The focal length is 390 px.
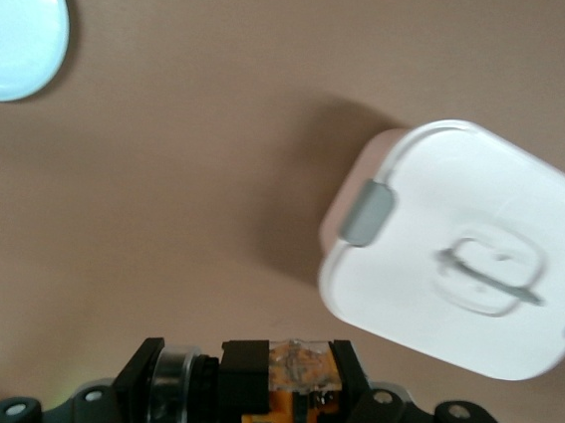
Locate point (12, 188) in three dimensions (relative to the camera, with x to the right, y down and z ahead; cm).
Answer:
(-34.6, -2.9, 48.3)

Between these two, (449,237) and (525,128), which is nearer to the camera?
(449,237)

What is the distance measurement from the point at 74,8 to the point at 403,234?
43.4 centimetres

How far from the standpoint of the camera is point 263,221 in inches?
21.07

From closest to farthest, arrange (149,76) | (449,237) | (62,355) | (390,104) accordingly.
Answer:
(449,237), (149,76), (390,104), (62,355)

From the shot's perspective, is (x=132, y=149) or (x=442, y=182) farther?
(x=132, y=149)

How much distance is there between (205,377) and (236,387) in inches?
0.48

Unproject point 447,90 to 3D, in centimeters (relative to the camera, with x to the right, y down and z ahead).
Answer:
(21.2, -15.6, 50.3)

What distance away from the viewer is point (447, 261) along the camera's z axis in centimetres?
40.7

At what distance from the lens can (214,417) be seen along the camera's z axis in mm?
119

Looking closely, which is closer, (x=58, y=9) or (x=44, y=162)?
(x=58, y=9)

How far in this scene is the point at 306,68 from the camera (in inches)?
18.71

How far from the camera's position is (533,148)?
0.542 metres

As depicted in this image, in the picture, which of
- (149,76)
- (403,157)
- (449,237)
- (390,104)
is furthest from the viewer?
(390,104)

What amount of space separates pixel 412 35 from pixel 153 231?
0.414 metres

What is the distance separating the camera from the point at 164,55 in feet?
1.484

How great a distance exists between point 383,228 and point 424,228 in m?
0.044

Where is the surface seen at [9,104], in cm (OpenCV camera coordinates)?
(-32.4, -12.8, 45.0)

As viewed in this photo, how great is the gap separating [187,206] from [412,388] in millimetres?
500

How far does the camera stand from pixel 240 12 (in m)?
0.447

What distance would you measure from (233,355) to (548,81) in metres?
0.570

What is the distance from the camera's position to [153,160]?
0.491m

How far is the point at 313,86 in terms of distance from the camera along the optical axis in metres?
0.483
